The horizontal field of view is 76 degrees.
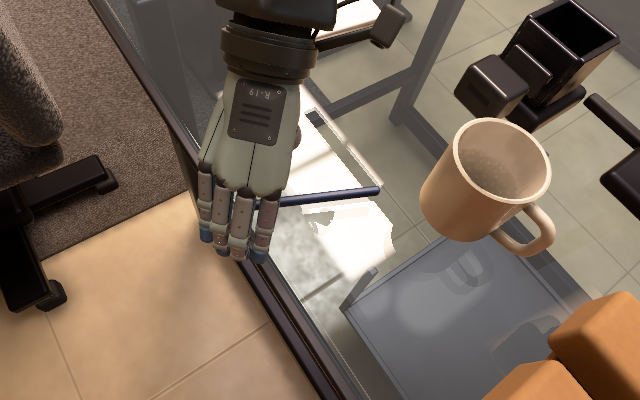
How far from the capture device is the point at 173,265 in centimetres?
109.1

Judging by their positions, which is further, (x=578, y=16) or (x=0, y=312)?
(x=0, y=312)

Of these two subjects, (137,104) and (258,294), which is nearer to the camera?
(258,294)

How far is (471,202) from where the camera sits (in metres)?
0.331

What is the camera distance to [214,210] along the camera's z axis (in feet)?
0.963

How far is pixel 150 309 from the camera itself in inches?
40.64

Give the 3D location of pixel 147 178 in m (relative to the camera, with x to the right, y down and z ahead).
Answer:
(-0.503, -0.063, 1.185)

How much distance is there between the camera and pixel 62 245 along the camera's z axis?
3.498ft

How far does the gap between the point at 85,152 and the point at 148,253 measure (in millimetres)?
379

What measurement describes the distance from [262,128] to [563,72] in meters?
0.319

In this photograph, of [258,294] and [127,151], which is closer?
[258,294]

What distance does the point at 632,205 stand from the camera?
1.400 feet

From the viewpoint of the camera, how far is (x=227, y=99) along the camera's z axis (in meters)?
0.278

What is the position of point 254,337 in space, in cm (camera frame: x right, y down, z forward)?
(-16.6, 35.0, 103.2)

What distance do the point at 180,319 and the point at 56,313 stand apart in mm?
298

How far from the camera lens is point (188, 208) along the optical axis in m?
1.171

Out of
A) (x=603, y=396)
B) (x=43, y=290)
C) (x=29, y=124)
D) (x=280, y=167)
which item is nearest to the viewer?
(x=280, y=167)

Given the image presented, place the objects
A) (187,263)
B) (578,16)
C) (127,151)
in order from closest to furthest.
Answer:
1. (578,16)
2. (187,263)
3. (127,151)

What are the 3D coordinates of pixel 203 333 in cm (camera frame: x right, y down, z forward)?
(-29.3, 33.6, 102.2)

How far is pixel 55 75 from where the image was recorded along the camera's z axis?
51.65 inches

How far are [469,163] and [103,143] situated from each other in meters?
1.149

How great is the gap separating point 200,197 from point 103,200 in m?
0.986

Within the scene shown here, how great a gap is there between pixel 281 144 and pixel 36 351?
1.015 meters
